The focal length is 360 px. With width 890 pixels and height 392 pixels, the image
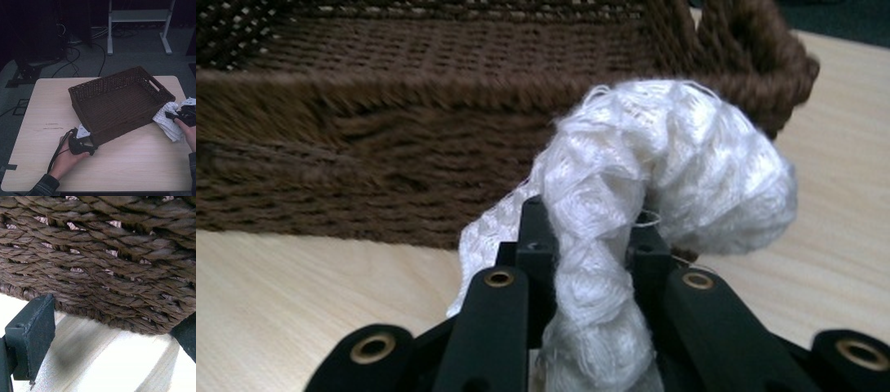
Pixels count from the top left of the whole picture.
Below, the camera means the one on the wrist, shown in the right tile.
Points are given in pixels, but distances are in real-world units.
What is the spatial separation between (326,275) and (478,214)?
0.343 feet

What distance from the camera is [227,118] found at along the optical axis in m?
0.125

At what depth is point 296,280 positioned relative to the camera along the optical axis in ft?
0.662

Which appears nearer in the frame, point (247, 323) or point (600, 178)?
point (600, 178)

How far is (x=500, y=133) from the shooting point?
0.402ft

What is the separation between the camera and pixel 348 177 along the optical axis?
0.154m

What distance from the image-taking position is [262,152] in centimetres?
15.3

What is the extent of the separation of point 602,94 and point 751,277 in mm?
157

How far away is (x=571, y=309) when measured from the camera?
0.072m

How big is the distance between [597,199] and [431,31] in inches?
13.03

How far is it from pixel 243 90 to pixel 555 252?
114 mm

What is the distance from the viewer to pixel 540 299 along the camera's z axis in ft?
0.258

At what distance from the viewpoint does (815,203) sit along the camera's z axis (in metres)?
0.211

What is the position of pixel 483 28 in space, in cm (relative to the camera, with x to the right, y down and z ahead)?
(-5.6, -16.2, 33.9)

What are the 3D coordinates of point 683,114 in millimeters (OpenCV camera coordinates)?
(32, -18, 80)

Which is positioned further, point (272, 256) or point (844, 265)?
point (272, 256)

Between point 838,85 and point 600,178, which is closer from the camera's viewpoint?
point 600,178
